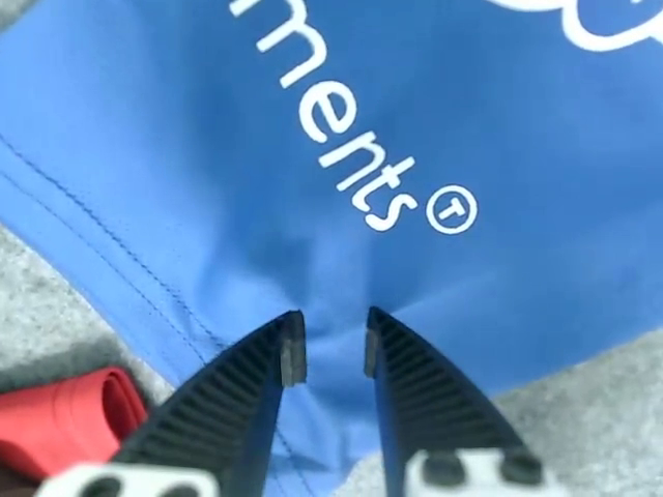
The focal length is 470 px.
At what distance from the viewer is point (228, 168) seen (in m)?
0.117

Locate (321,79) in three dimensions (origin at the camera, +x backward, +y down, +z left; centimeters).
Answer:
(-11.1, -3.9, 0.0)

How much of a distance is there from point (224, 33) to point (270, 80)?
1.4 centimetres

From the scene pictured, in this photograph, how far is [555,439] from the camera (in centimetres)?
17.7

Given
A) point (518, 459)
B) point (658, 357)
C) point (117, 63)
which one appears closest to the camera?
point (518, 459)

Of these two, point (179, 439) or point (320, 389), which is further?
point (320, 389)

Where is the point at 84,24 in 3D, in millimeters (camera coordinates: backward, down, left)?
(-102, -47, 51)

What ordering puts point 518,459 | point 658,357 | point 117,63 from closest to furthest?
point 518,459 < point 117,63 < point 658,357

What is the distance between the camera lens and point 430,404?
91 millimetres

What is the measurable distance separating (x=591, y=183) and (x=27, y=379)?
17.1 centimetres

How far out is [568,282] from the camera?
0.430ft

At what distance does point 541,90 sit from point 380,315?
0.216 ft

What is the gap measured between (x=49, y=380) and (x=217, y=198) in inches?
3.26

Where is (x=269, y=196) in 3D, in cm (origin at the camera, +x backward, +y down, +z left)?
(-12.0, -1.2, 1.3)

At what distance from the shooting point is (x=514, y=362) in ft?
0.464

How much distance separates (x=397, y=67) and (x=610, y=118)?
0.053m

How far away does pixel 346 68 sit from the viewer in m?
0.110

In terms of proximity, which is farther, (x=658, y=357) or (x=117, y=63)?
(x=658, y=357)

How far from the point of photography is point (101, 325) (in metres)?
0.136

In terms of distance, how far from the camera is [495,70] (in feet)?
0.356

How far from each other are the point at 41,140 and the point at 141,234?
31 mm

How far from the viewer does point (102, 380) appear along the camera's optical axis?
129mm
